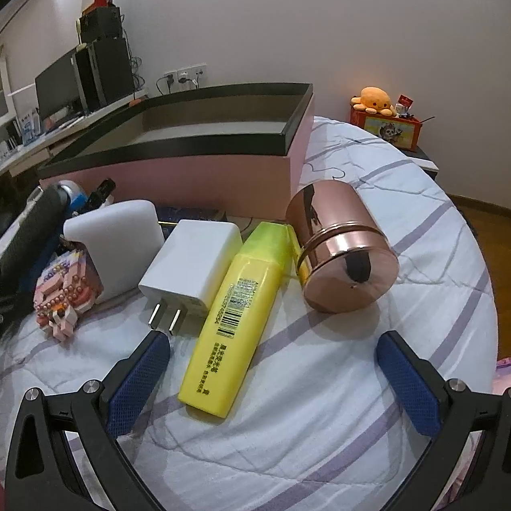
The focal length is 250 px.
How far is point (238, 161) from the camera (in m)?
0.135
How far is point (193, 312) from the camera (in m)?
0.112
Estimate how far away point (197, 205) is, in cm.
16.4
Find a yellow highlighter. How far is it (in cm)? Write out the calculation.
Pixel: (234, 324)
Endpoints: (212, 305), (264, 326)
Size in pixels = sqrt((264 - 212)**2 + (326 - 305)**2) = 56 px
True size ~ 2.4 cm
Depth = focal length * true size / size in pixels = 250 * 2.4 / 56 = 10.7 cm
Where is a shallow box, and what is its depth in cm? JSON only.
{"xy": [228, 148], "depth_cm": 13.1}
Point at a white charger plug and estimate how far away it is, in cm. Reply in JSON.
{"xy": [183, 279], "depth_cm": 10.8}
